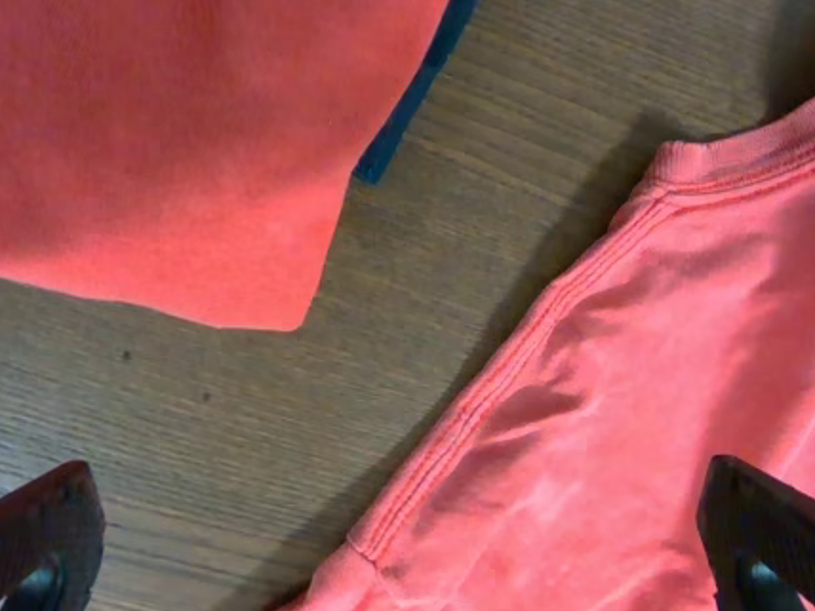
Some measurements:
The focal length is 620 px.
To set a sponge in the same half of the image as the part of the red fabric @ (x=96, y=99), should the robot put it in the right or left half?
Left

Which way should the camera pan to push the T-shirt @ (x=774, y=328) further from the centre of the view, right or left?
Left

